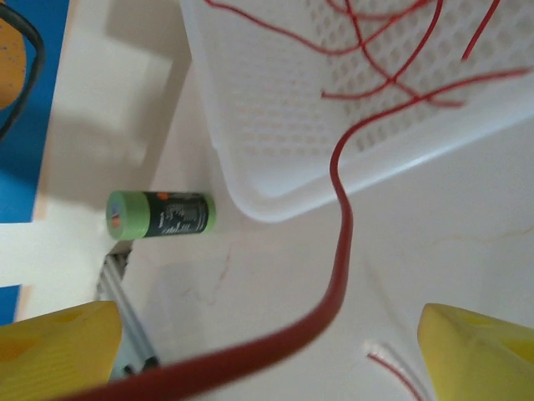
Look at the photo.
**Would the small green-and-black cylinder seen at (x=160, y=214) remain out ahead of the end effector after it moves 0.4 metres forward? Yes or no?**
No

**Where does the small green-and-black cylinder seen at (x=160, y=214) sit laterally compared with the fingertips (meters)? A rough figure will do.**
Left by 0.11 metres

